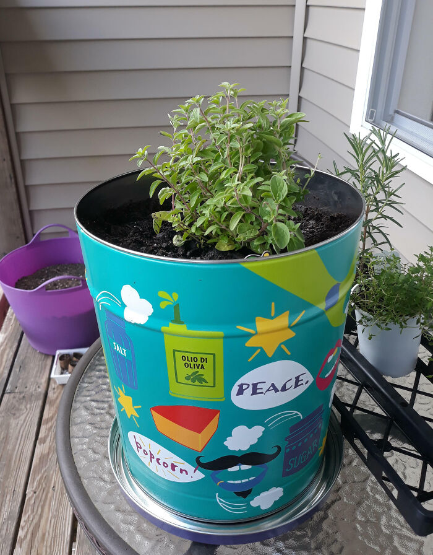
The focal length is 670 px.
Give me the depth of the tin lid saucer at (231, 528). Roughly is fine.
Roughly 69 centimetres.

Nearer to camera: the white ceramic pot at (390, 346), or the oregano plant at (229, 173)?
The oregano plant.

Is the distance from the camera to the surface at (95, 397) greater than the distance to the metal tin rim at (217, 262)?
Yes.

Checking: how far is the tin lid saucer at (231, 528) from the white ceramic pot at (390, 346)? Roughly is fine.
Roughly 29 centimetres.

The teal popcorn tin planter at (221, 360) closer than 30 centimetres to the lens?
No.

